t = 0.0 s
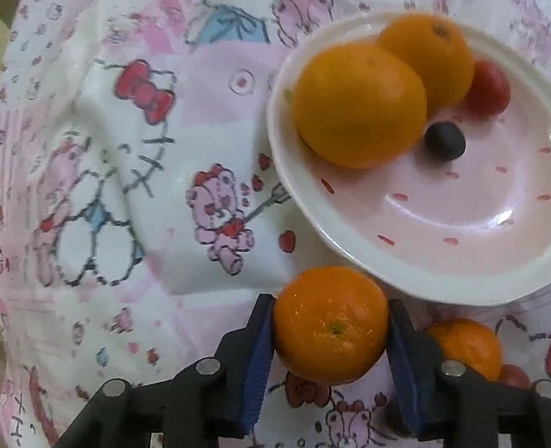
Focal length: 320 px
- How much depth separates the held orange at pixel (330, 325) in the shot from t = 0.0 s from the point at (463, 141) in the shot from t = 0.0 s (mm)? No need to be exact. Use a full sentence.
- Behind the held orange at pixel (330, 325) in the shot from t = 0.0 s, at a greater camera distance, sits the point at (463, 141) in the shot from t = 0.0 s, by 59mm.
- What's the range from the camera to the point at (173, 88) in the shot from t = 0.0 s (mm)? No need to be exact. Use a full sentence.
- Seen from the camera, the point at (173, 88) in the shot from t = 0.0 s lies at a depth of 174mm.
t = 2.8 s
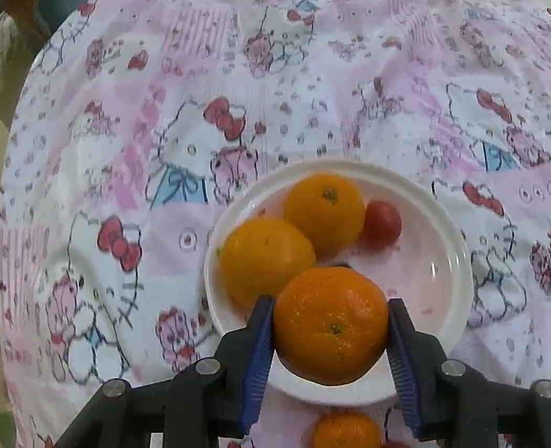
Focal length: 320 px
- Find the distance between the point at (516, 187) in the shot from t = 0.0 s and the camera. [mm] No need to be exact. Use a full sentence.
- The range from the camera to the point at (516, 187) in the shot from t = 0.0 s is 155mm.
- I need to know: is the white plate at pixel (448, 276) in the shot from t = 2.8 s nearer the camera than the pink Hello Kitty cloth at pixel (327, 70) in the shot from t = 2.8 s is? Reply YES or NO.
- YES
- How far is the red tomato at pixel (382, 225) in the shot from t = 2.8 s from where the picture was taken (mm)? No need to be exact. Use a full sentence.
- From where the picture was taken, the red tomato at pixel (382, 225) in the shot from t = 2.8 s is about 243mm away.
